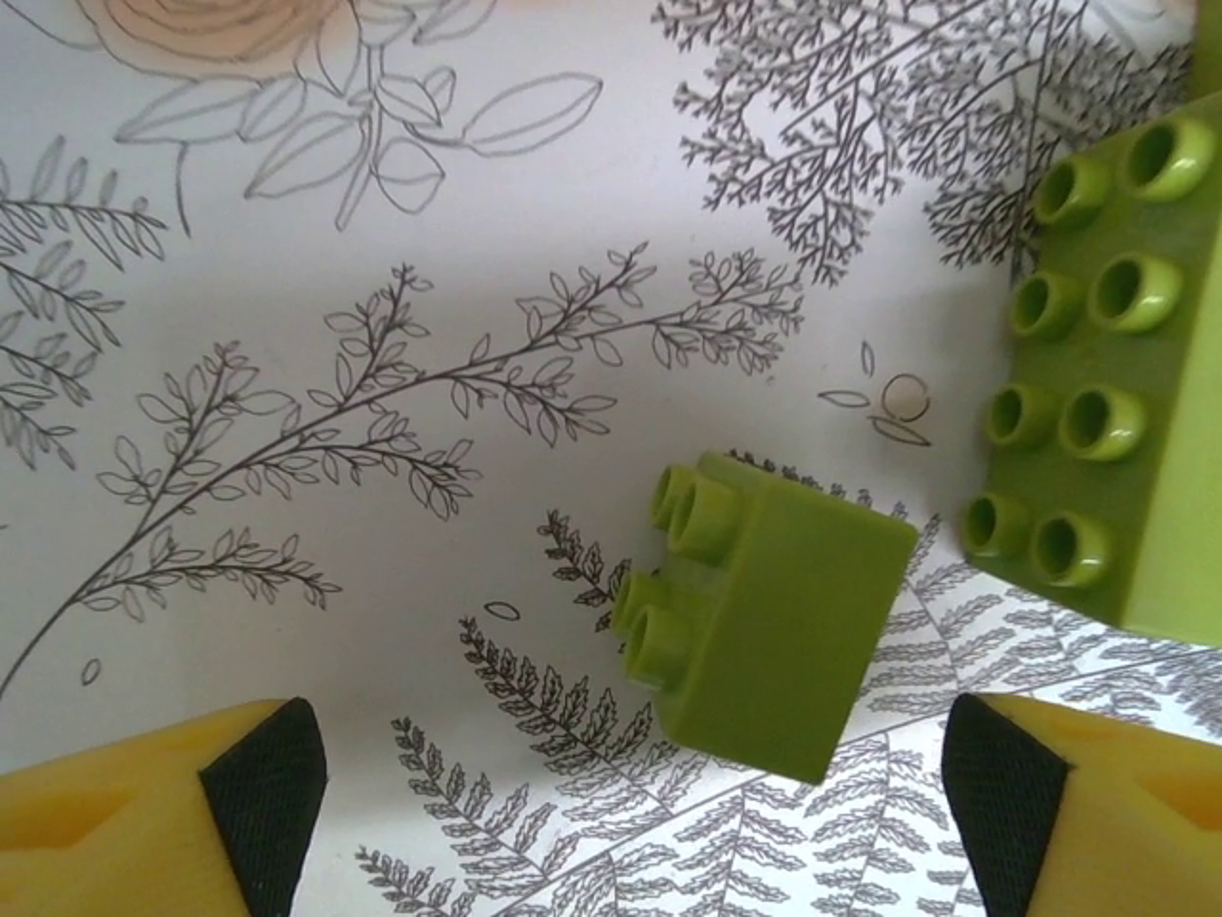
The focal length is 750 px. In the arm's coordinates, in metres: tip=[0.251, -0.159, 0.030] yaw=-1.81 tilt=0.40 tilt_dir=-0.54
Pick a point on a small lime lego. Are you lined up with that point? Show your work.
Small lime lego: pixel (783, 610)
Spot straight below the gripper: (615, 679)
Error right in the image ≈ 0.016 m
Error up in the image ≈ 0.017 m
Image right, in the arm's axes = (cos(yaw), sin(yaw)) = (cos(-1.81), sin(-1.81)) = (-0.237, -0.972)
Image up, in the arm's axes = (-sin(yaw), cos(yaw)) = (0.972, -0.237)
Move = error right · image right + error up · image up = 0.016 · (-0.237, -0.972) + 0.017 · (0.972, -0.237) = (0.013, -0.020) m
Target = tip + move = (0.251, -0.159) + (0.013, -0.020) = (0.264, -0.179) m
Distance to move = √(0.013² + (-0.020)²) = 0.024 m
Lined up (within 0.02 m)? 0.024 ≥ 0.02, so no
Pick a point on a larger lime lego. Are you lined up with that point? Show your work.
Larger lime lego: pixel (1117, 421)
Spot straight below the gripper: (615, 679)
Error right in the image ≈ 0.056 m
Error up in the image ≈ 0.038 m
Image right, in the arm's axes = (cos(yaw), sin(yaw)) = (cos(-1.81), sin(-1.81)) = (-0.237, -0.972)
Image up, in the arm's axes = (-sin(yaw), cos(yaw)) = (0.972, -0.237)
Move = error right · image right + error up · image up = 0.056 · (-0.237, -0.972) + 0.038 · (0.972, -0.237) = (0.024, -0.063) m
Target = tip + move = (0.251, -0.159) + (0.024, -0.063) = (0.275, -0.222) m
Distance to move = √(0.024² + (-0.063)²) = 0.067 m
Lined up (within 0.02 m)? 0.067 ≥ 0.02, so no
